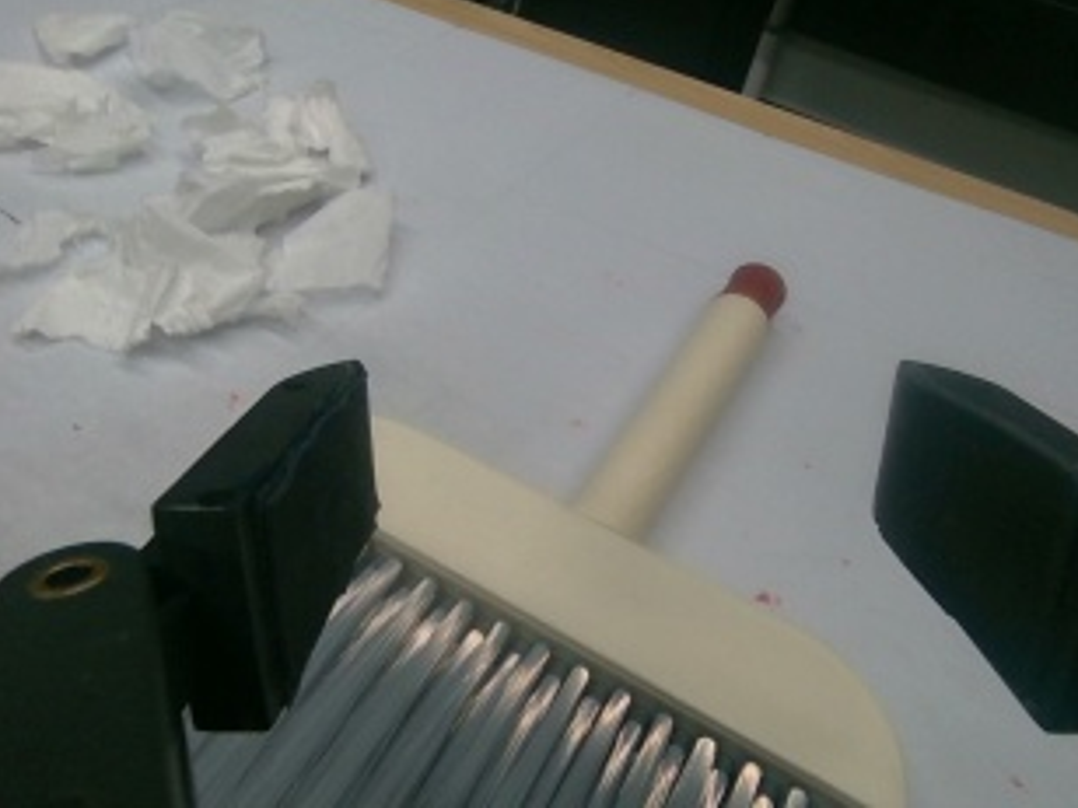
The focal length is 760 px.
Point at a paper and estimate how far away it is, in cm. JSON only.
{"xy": [194, 47], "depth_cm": 37.6}
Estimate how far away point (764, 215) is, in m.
0.356
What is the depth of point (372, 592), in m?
0.172
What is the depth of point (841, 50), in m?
1.534
